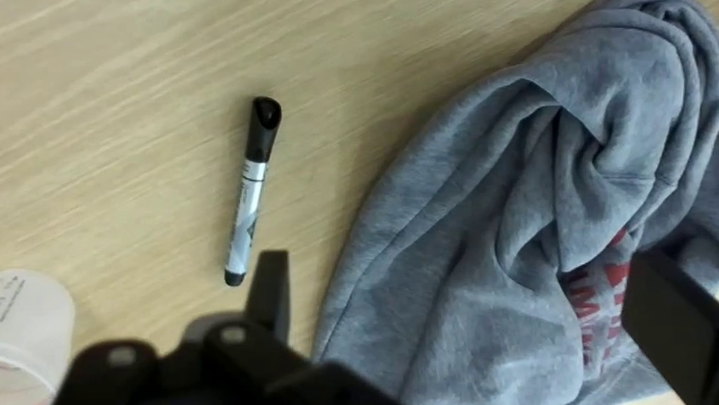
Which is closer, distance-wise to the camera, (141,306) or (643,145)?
(643,145)

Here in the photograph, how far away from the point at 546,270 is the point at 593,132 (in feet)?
0.367

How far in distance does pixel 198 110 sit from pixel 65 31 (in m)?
0.089

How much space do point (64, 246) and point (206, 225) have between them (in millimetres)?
95

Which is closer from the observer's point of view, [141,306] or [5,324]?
[5,324]

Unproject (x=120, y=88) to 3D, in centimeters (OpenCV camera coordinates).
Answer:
(-14.9, -7.0, 38.3)

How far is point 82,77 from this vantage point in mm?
375

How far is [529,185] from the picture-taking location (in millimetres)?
416

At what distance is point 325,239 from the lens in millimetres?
464

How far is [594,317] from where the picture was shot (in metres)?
0.480

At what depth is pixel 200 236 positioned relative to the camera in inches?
17.15

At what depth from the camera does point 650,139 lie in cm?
39.9

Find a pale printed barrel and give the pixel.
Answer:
[248, 193]

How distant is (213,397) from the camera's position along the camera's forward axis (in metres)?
0.112

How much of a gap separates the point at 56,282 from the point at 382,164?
23.8cm

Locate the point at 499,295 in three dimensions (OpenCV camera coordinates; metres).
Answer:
(0.100, 0.067, 0.453)

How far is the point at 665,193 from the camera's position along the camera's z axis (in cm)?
44.0

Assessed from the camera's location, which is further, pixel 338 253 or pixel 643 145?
pixel 338 253
